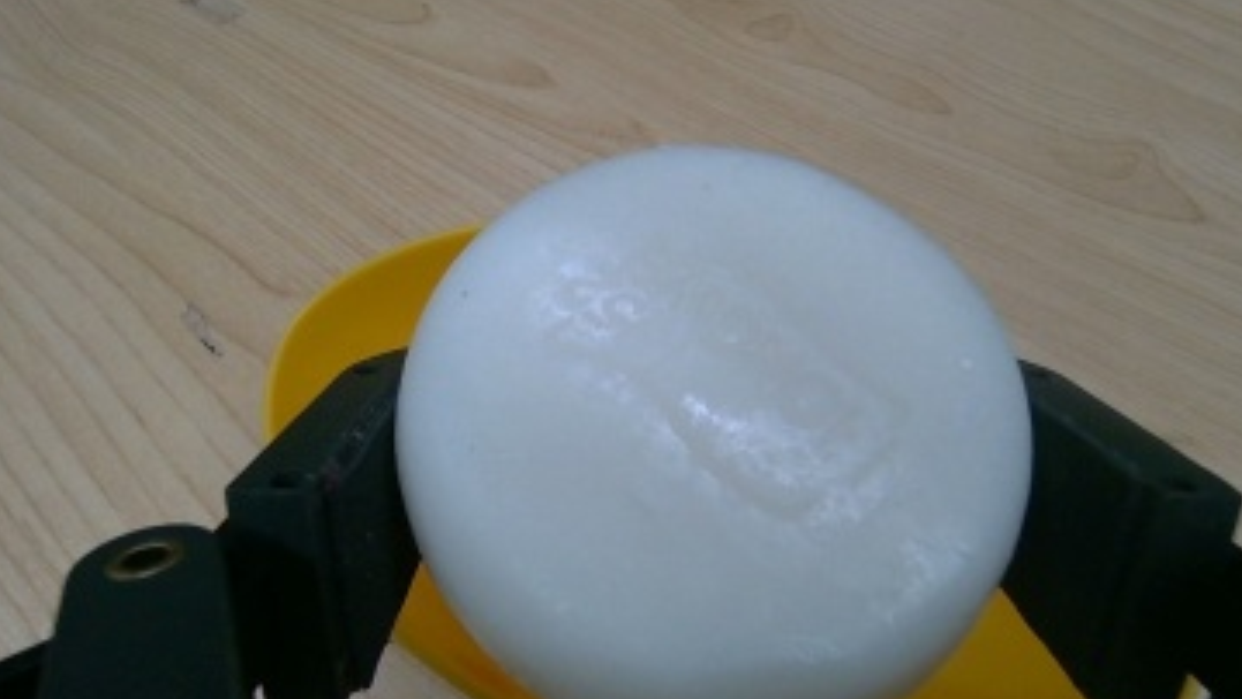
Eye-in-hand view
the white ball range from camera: 6.9 centimeters.
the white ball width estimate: 6.1 centimeters.
